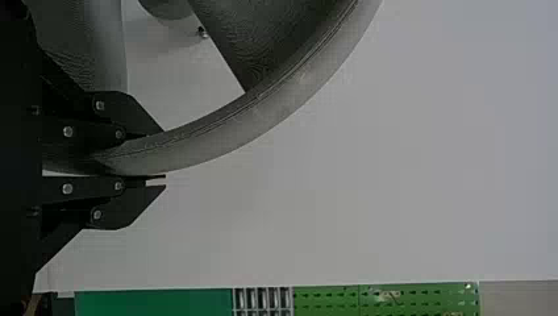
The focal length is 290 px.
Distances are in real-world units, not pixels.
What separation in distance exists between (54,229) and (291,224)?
9.12 inches

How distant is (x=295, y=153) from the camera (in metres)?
0.300

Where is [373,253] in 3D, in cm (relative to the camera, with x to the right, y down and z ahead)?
(9.8, 9.9, 30.1)

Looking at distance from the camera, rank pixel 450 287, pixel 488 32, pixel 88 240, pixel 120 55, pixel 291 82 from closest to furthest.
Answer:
pixel 291 82
pixel 120 55
pixel 488 32
pixel 88 240
pixel 450 287

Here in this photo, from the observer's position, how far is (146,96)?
0.305 meters

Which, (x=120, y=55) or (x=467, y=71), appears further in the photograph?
(x=467, y=71)

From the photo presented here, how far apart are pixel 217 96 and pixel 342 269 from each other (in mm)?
226

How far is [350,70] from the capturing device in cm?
29.1

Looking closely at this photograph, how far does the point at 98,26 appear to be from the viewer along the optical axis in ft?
0.456

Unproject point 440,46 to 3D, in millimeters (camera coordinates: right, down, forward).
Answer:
(162, -116, 286)

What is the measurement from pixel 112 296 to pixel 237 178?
23.2 centimetres

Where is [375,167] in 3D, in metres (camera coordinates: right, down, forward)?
(0.099, 0.008, 0.296)

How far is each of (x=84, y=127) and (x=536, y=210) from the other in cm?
39.1

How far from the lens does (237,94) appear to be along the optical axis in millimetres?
299

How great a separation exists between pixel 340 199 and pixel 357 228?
36 millimetres

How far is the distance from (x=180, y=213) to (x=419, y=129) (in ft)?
0.879

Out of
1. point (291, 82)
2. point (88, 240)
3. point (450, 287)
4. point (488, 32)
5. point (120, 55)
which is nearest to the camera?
point (291, 82)

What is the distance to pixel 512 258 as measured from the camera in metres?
0.294

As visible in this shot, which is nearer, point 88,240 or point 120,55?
point 120,55

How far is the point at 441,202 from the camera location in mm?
295

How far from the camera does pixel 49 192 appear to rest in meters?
0.085

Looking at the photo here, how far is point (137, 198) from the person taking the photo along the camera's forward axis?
123 millimetres

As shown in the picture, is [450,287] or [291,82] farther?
[450,287]
